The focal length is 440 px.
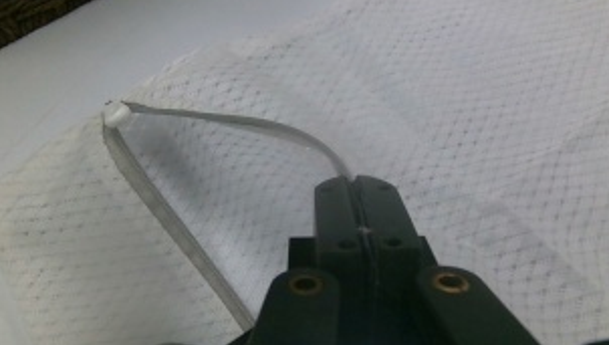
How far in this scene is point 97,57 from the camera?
0.803 ft

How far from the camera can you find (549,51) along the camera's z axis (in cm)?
22.3

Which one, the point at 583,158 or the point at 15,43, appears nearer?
the point at 583,158

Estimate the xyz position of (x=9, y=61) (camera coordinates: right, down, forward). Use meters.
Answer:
(-0.165, -0.062, 0.248)

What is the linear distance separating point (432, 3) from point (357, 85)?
0.236 feet

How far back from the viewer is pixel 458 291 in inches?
2.73

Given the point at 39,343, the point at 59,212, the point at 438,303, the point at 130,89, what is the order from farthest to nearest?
the point at 130,89, the point at 59,212, the point at 39,343, the point at 438,303

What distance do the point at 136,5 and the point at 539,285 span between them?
0.844ft

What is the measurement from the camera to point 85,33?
254 mm

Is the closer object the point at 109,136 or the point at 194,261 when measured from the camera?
the point at 194,261

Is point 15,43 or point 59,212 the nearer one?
point 59,212

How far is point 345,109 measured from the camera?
0.699ft

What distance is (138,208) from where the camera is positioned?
0.194m

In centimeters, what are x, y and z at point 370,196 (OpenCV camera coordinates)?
(1.6, 0.6, 10.3)

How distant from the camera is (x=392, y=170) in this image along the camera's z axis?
195mm

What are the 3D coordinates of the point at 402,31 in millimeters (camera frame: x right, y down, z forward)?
(53, -76, 236)

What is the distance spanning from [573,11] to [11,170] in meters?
0.300

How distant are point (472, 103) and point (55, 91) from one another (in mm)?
215

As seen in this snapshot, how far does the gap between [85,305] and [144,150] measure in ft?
0.240

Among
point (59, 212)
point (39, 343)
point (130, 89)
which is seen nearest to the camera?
point (39, 343)

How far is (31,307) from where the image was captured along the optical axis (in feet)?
0.584

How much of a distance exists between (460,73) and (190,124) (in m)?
0.136

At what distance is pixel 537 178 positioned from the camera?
0.189 metres
